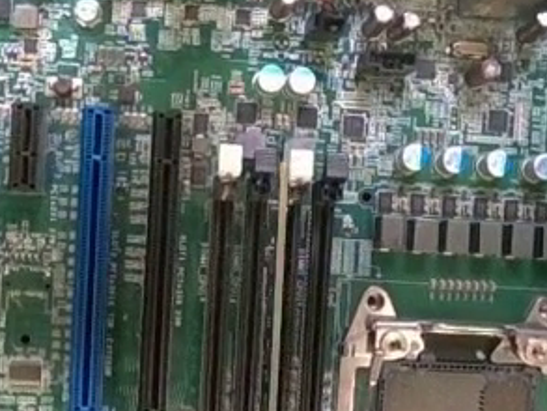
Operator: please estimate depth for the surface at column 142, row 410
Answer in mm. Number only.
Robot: 209
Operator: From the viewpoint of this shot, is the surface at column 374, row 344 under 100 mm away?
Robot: no
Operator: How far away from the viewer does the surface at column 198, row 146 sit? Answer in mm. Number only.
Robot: 224
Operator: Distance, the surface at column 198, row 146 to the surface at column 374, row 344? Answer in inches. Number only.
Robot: 3.2
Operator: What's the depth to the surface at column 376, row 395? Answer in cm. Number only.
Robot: 22.8
